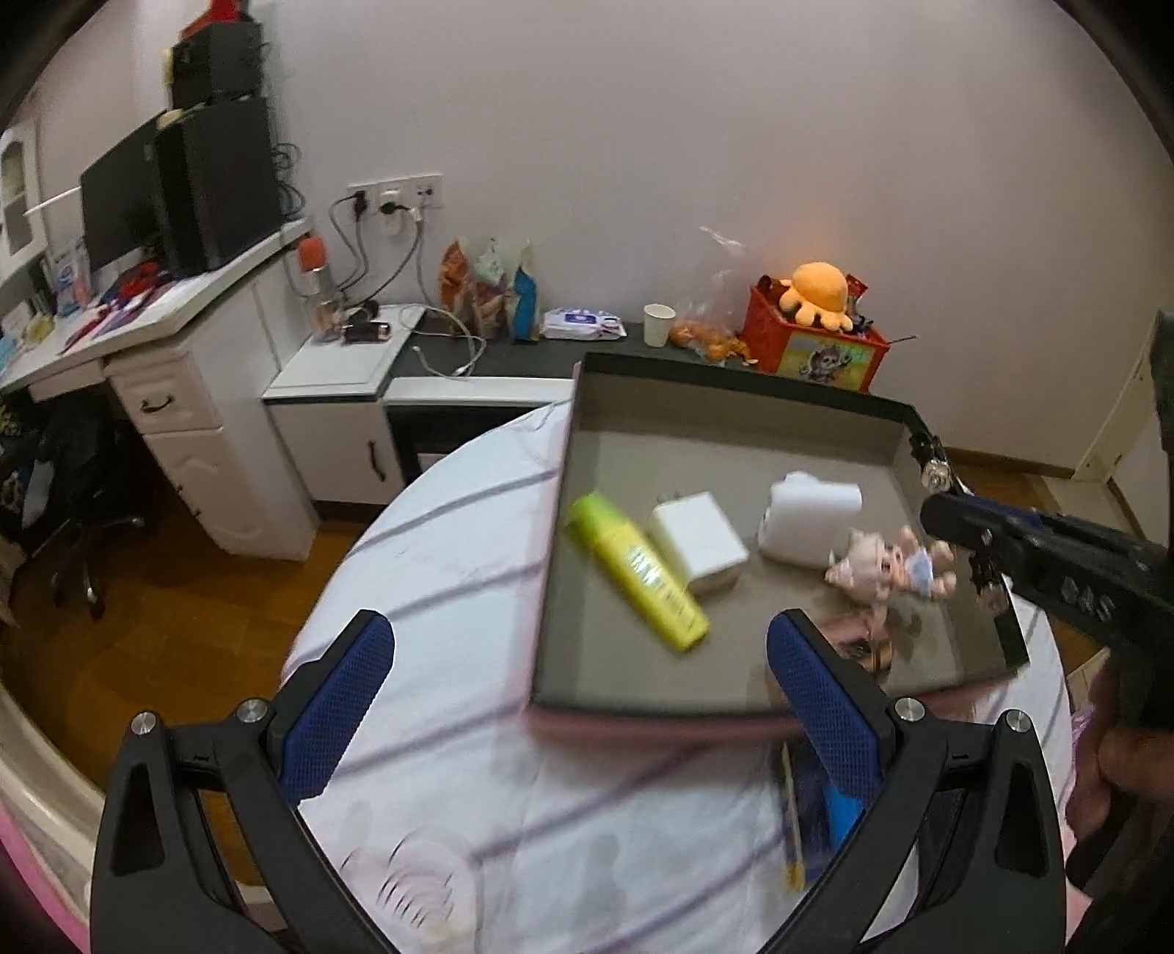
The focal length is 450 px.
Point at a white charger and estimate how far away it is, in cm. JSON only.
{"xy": [690, 531], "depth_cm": 24.5}
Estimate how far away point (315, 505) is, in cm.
109.7
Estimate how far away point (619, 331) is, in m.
1.047
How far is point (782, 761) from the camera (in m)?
0.177
